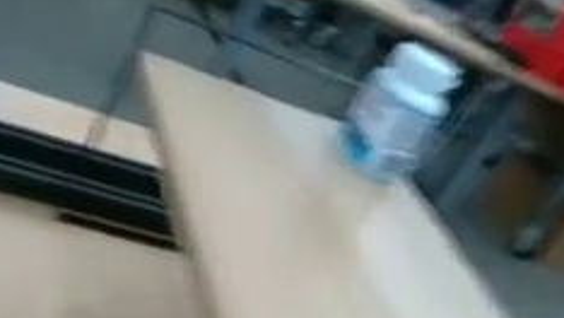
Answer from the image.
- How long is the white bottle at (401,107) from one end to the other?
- Roughly 3.6 inches.
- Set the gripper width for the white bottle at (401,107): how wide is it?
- Best guess: 2.2 inches.
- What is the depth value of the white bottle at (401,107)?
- Its depth is about 19.5 inches.
